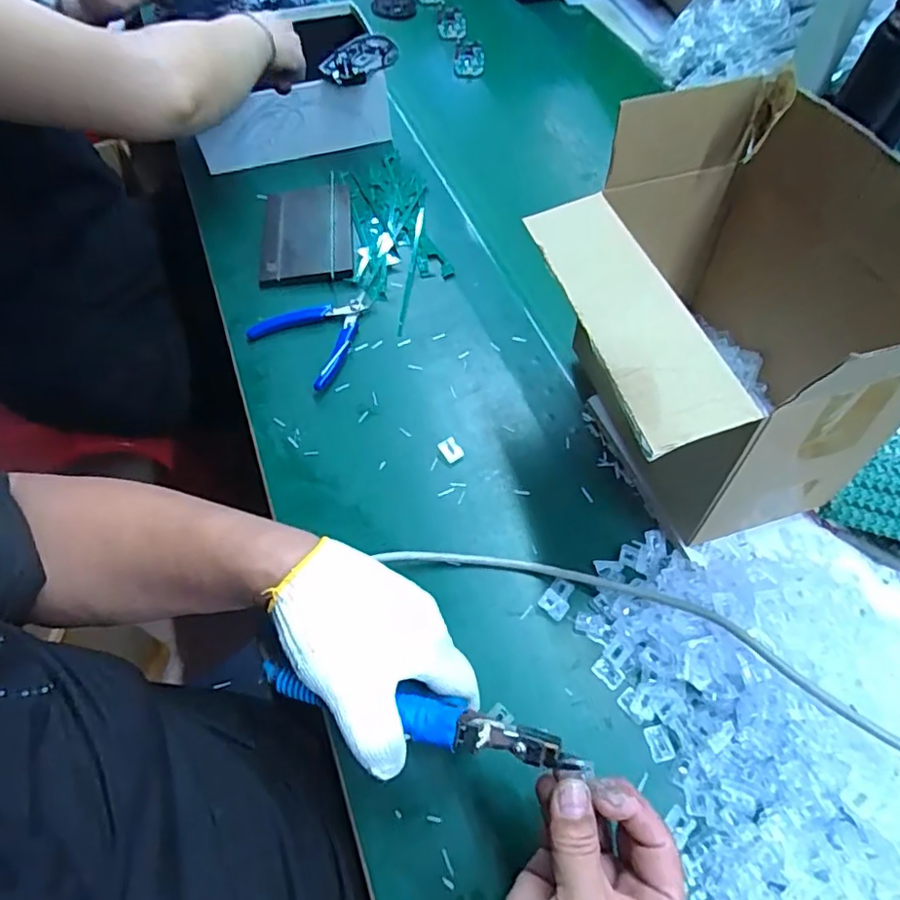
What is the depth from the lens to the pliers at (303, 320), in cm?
58.9
